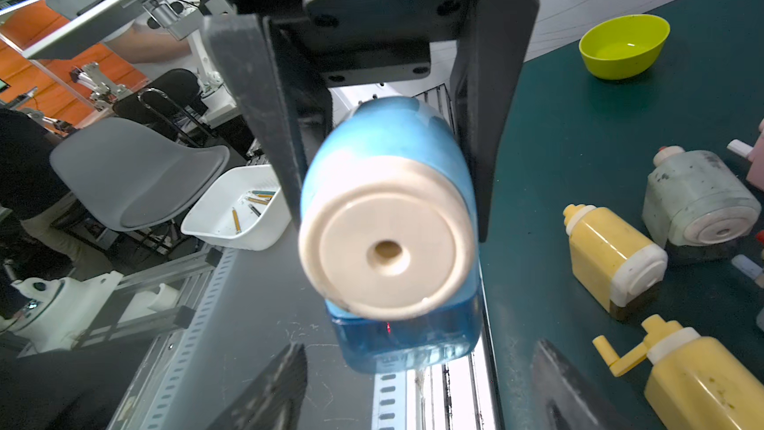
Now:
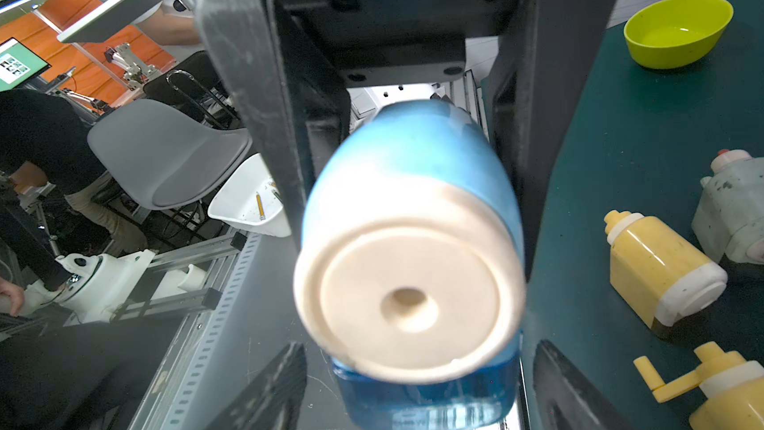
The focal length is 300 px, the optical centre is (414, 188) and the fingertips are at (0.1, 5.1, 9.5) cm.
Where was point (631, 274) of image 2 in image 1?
[587, 261]
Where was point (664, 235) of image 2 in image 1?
[613, 223]
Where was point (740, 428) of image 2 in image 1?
[679, 388]
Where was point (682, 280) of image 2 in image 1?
[628, 261]
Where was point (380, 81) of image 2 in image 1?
[357, 81]
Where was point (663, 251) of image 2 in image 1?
[612, 237]
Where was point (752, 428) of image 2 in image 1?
[689, 385]
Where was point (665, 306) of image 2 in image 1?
[616, 287]
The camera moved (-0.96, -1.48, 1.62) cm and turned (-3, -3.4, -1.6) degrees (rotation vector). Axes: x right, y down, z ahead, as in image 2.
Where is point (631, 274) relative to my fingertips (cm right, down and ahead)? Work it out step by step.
In image 1: (587, 261)
Lens distortion: small
Corrected for the turn = (587, 261) rotated by (3, 3.4, 1.6) degrees = (607, 252)
Parallax in x = 607 - 631 = -24 px
Pixels from centre = 607 - 414 = 193 px
Depth = (focal length * move right - pixels from centre * move ahead) / parallax = (300 * (-0.96) - 193 * 1.62) / (-24) = (-288 - 312.66) / (-24) = -600.66 / (-24) = 25.0 cm
Right of the camera ~ 18.0 cm
Down from the camera ~ 6.7 cm
From the fingertips = (right, down, depth) - fingertips = (18.0, 6.7, 25.0) - (0.1, 5.1, 9.5) = (17.9, 1.6, 15.5) cm
If I closed now, would that point be between the fingertips? no
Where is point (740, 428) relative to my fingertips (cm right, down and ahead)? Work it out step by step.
In image 1: (679, 388)
Lens distortion: small
Corrected for the turn = (679, 388) rotated by (3, 3.4, 1.6) degrees = (697, 384)
Parallax in y = 384 - 428 = -44 px
Pixels from centre = 384 - 188 = 196 px
Depth = (focal length * move down - pixels from centre * move ahead) / parallax = (300 * (-1.48) - 196 * 1.62) / (-44) = (-444 - 317.52) / (-44) = -761.52 / (-44) = 17.3 cm
Right of the camera ~ 18.8 cm
Down from the camera ~ 13.1 cm
From the fingertips = (right, down, depth) - fingertips = (18.8, 13.1, 17.3) - (0.1, 5.1, 9.5) = (18.7, 8.0, 7.8) cm
If I closed now, would that point be between the fingertips? no
